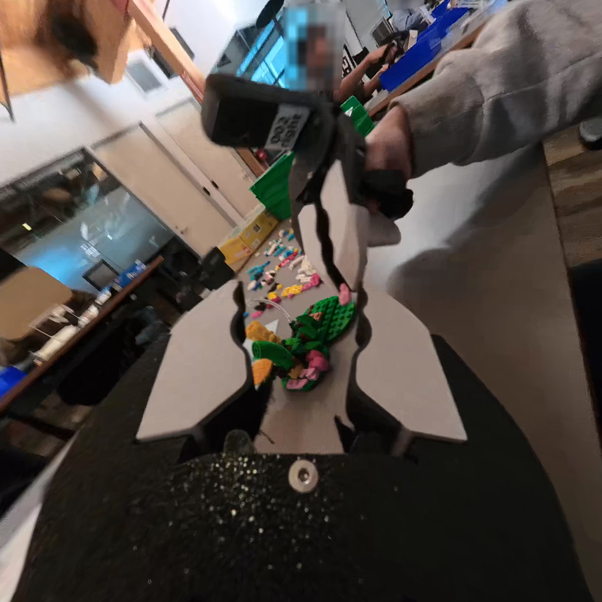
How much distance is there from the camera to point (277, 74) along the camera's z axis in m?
4.844

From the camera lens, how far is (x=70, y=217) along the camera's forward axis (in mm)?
3194

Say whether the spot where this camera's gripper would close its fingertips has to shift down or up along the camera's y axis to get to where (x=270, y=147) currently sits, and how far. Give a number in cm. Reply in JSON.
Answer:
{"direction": "up", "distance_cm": 12.5}

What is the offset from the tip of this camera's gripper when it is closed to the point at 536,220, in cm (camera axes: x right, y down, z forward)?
(17.7, -5.1, 4.6)

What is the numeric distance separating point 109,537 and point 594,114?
13.94 inches

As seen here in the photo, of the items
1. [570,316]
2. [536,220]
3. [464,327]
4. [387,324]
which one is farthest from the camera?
[536,220]

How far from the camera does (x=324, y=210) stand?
20.4 cm

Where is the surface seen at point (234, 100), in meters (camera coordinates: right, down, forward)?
(-0.045, -0.135, 0.171)

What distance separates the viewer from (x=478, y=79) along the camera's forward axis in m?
0.192

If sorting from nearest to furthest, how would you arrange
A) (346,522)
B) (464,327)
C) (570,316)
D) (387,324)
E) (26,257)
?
(346,522), (387,324), (570,316), (464,327), (26,257)

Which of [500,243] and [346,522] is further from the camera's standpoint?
[500,243]

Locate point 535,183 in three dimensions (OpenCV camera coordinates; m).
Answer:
(0.201, -0.101, 0.217)

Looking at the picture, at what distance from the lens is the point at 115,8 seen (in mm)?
2811

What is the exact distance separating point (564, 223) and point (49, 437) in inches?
182.87

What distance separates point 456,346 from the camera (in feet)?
0.532

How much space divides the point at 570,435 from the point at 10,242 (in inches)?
172.37

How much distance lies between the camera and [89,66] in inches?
132.53

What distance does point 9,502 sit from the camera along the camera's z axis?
125.5 centimetres

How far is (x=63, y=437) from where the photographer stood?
4.978 ft

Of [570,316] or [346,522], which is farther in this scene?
[570,316]

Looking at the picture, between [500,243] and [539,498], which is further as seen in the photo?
[500,243]

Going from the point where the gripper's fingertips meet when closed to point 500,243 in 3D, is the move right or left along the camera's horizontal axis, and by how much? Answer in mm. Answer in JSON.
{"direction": "right", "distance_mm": 155}

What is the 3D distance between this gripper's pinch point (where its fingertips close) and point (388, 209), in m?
0.104

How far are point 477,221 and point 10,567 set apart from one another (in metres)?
0.651

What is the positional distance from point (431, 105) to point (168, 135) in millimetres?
5140

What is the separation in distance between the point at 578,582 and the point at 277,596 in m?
0.049

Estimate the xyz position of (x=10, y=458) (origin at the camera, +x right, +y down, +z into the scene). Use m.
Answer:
(-1.420, 0.769, 1.233)
